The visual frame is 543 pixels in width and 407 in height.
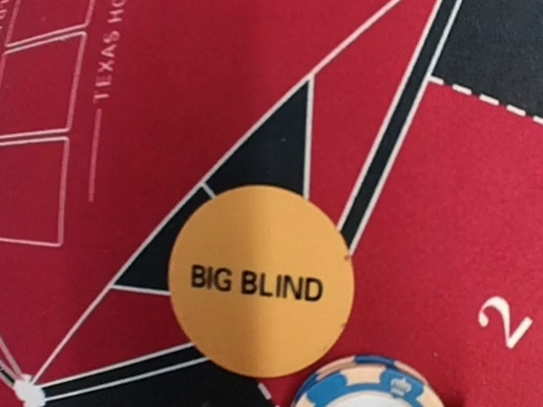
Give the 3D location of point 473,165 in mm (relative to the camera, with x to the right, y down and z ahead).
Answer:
(49, -10, 95)

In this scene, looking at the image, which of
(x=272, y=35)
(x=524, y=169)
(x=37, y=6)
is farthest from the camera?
(x=37, y=6)

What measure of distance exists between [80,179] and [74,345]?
53mm

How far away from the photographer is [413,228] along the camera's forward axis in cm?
9.8

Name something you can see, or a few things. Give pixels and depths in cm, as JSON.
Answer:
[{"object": "orange BIG BLIND disc", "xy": [261, 281], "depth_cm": 10.4}]

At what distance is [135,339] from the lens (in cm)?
11.7

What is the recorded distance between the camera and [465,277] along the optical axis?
94 mm

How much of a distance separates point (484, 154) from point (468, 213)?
15mm

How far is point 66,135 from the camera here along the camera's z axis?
12.9 cm

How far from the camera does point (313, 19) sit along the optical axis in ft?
0.356

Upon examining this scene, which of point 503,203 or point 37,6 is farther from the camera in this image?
point 37,6

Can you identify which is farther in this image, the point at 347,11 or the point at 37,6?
the point at 37,6

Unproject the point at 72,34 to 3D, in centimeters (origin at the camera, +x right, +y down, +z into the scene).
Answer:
(-7.2, -5.9, 13.2)

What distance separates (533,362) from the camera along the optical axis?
8.7 cm

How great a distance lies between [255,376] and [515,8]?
12.1cm

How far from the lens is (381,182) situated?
0.331 feet

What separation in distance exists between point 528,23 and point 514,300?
0.074 meters

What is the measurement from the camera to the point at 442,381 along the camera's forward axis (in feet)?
0.306
